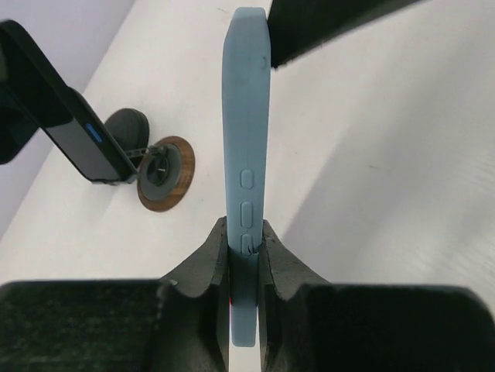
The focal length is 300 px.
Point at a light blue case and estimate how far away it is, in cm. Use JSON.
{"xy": [246, 69], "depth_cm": 6.9}
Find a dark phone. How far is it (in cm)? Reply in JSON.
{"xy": [36, 100], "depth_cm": 26.4}
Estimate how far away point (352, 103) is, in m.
0.255
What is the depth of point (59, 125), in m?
0.277
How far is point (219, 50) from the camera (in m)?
0.371
